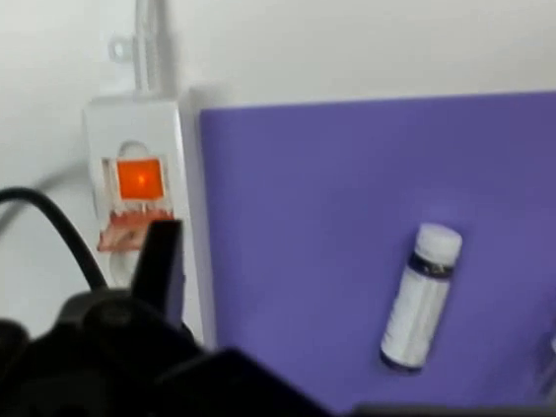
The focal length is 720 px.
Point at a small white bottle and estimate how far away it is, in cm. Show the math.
Pixel: (420, 298)
Endpoints: (399, 369), (442, 225)
Apparent size = sqrt((442 - 399)^2 + (369 - 225)^2) = 150 px
Actual size ≈ 8.2 cm
Depth = focal length * actual size / apparent size = 720 * 8.2 / 150 = 39.4 cm
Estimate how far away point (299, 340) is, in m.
0.411
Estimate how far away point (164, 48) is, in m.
0.379
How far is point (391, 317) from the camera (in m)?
0.395
